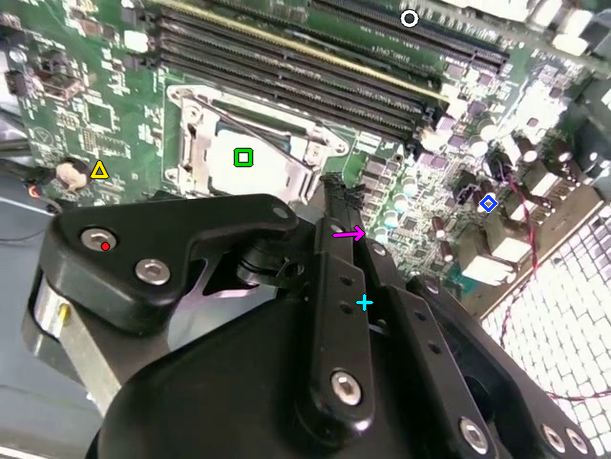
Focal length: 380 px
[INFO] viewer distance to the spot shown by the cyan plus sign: 9 centimeters
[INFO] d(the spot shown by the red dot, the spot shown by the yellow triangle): 21 centimeters
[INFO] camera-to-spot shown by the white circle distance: 16 centimeters
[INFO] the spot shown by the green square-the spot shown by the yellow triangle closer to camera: the spot shown by the green square
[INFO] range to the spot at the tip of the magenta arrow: 14 centimeters
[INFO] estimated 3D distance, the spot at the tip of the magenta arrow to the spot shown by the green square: 11 centimeters
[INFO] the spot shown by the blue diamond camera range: 21 centimeters
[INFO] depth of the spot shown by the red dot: 7 centimeters
